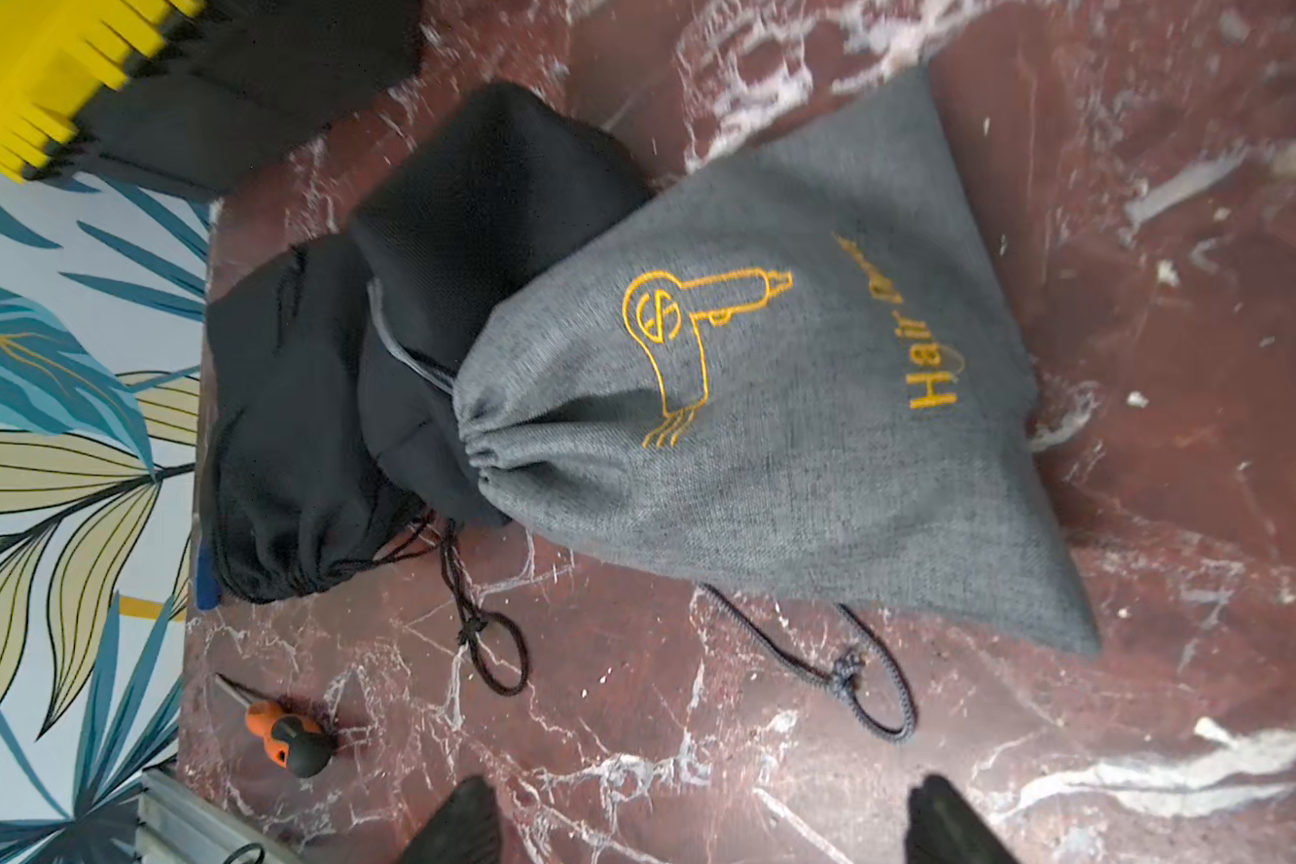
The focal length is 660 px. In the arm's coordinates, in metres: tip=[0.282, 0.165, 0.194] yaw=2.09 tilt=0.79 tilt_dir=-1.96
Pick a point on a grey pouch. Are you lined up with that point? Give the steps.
Grey pouch: at (772, 387)
Spot straight below the gripper: (955, 638)
Error right in the picture ≈ -0.036 m
Error up in the picture ≈ 0.080 m
Picture right, in the arm's axes = (cos(yaw), sin(yaw)) = (cos(2.09), sin(2.09)) = (-0.496, 0.868)
Picture up, in the arm's axes = (-sin(yaw), cos(yaw)) = (-0.868, -0.496)
Move = error right × picture right + error up × picture up = -0.036 × (-0.496, 0.868) + 0.080 × (-0.868, -0.496) = (-0.052, -0.071) m
Goal = tip + move = (0.282, 0.165) + (-0.052, -0.071) = (0.230, 0.094) m
Length of the move = √((-0.052)² + (-0.071)²) = 0.088 m
Lined up (within 0.02 m)? 0.088 ≥ 0.02, so no
